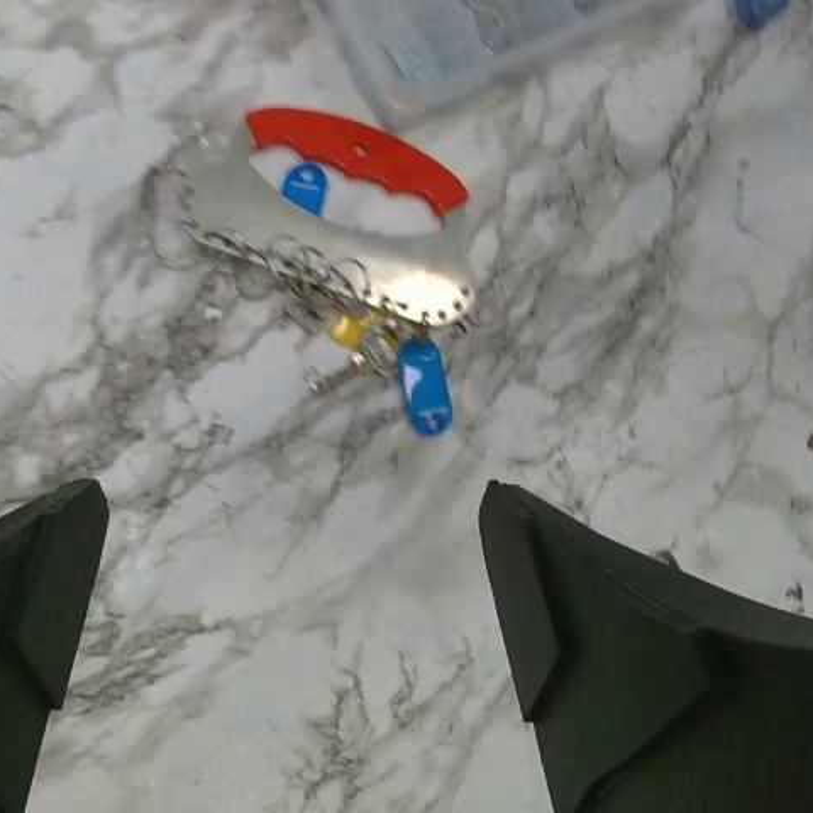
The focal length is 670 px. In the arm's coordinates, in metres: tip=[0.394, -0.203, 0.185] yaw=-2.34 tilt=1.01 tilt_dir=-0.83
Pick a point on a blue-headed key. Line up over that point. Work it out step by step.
Blue-headed key: at (422, 387)
Where the gripper would land: (274, 501)
Error right in the picture ≈ 0.071 m
Error up in the picture ≈ 0.055 m
Picture right, in the arm's axes = (cos(yaw), sin(yaw)) = (cos(-2.34), sin(-2.34)) = (-0.696, -0.718)
Picture up, in the arm's axes = (-sin(yaw), cos(yaw)) = (0.718, -0.696)
Move = error right × picture right + error up × picture up = 0.071 × (-0.696, -0.718) + 0.055 × (0.718, -0.696) = (-0.010, -0.089) m
New position = tip + move = (0.394, -0.203) + (-0.010, -0.089) = (0.384, -0.292) m
Distance to move = √((-0.010)² + (-0.089)²) = 0.090 m
Lined up already (within 0.02 m)? 0.090 ≥ 0.02, so no
